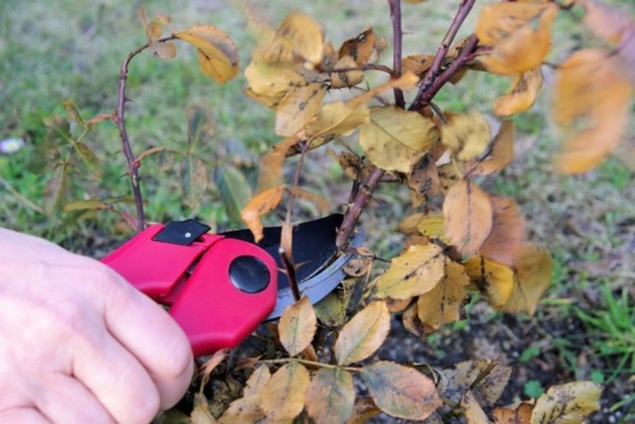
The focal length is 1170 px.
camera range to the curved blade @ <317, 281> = 22.1 in
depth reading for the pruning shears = 21.6 in
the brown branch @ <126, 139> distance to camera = 23.7 in
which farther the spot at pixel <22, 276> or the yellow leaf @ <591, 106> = the spot at pixel <22, 276>
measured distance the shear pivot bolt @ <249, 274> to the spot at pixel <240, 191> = 2.9 in
